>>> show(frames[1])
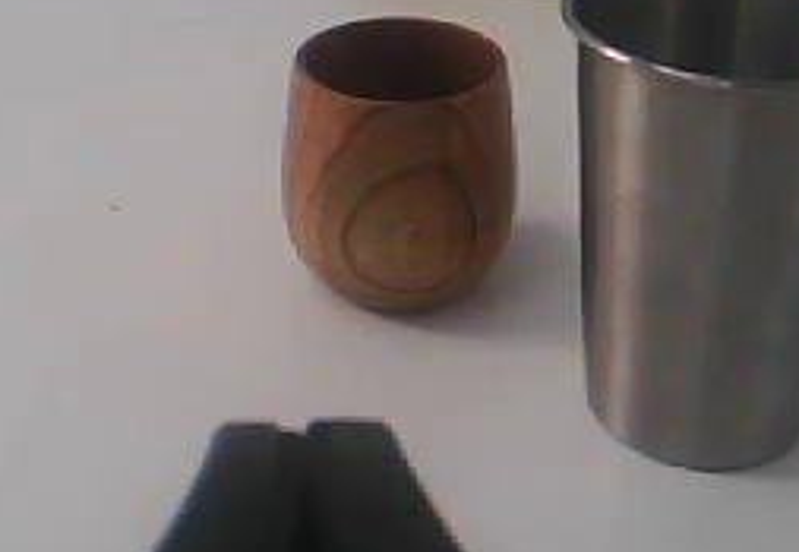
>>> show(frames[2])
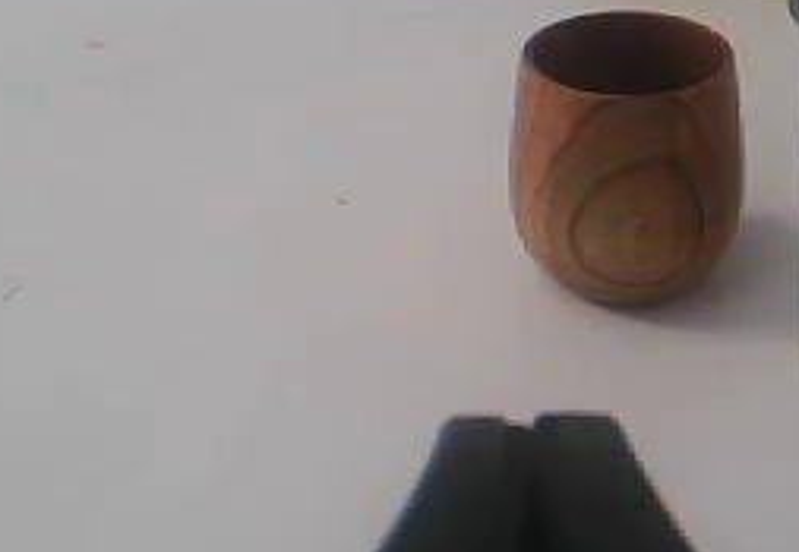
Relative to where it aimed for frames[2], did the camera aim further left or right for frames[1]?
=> Right
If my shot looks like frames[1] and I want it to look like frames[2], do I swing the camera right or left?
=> Left
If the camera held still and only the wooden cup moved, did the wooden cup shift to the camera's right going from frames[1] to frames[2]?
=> Yes
